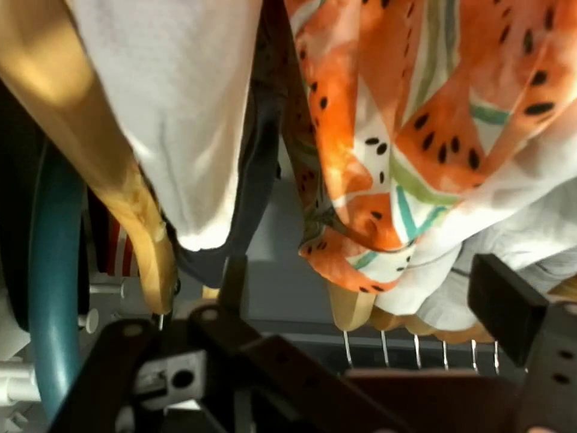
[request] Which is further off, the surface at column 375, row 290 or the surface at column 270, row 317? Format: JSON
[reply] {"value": "surface at column 270, row 317"}
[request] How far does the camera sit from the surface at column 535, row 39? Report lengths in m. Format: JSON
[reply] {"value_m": 0.127}
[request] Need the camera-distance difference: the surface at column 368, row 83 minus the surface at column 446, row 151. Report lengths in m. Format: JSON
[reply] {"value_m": 0.049}
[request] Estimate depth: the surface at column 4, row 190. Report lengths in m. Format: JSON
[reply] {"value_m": 0.273}
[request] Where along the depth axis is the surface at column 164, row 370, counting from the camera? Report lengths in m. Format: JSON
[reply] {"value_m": 0.111}
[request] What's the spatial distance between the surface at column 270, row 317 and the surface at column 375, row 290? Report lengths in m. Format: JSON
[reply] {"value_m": 0.396}
